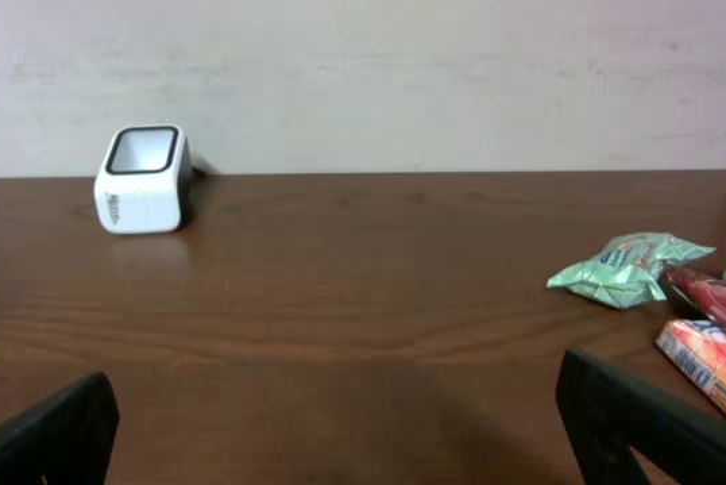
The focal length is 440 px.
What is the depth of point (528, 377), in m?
0.306
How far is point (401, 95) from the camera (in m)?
0.537
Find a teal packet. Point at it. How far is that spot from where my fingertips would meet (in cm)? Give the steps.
Where the fingertips would meet: at (323, 400), depth ≈ 9.5 cm
Teal packet: at (617, 276), depth ≈ 34.5 cm
Ahead = object depth − fingertip depth = 34.5 − 9.5 = 25.0 cm
Right of the fingertips ≈ 23.3 cm
Down from the fingertips ≈ -0.6 cm
Straight-line distance = √(ahead² + right² + down²) = √(25.0² + 23.3² + (-0.6)²) = 34.2 cm
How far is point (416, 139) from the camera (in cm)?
57.0
